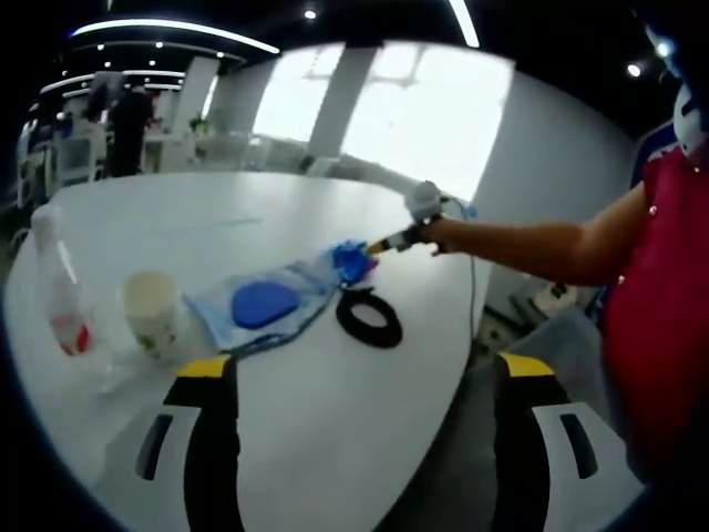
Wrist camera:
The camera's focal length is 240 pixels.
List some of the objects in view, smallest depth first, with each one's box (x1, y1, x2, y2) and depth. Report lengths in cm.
blue oval object: [230, 282, 300, 329]; 29.0 cm
black tape roll: [336, 288, 403, 348]; 33.7 cm
light blue cloth bag: [185, 252, 339, 356]; 37.5 cm
blue oval object: [331, 241, 374, 285]; 46.0 cm
white chair: [306, 157, 340, 176]; 151.3 cm

